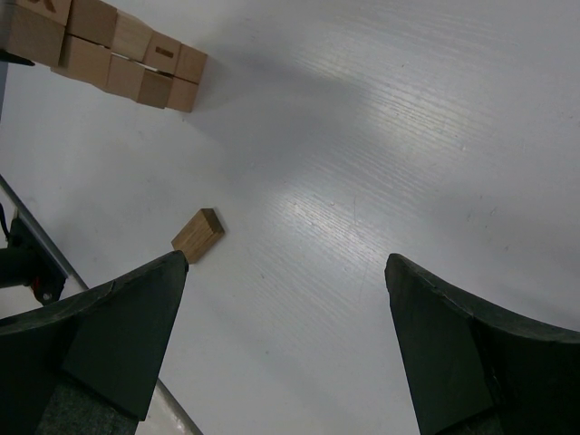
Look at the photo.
> With 2 inches more along my pointing direction, would I still be short of the block seen at [202, 231]?
Yes.
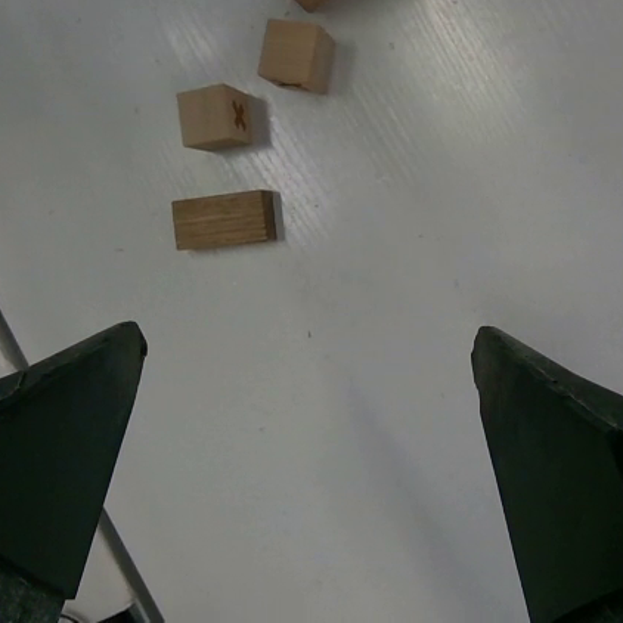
> With 10 inches more along my pointing direction, would I still be short of the plain cube seen at [214, 112]?
No.
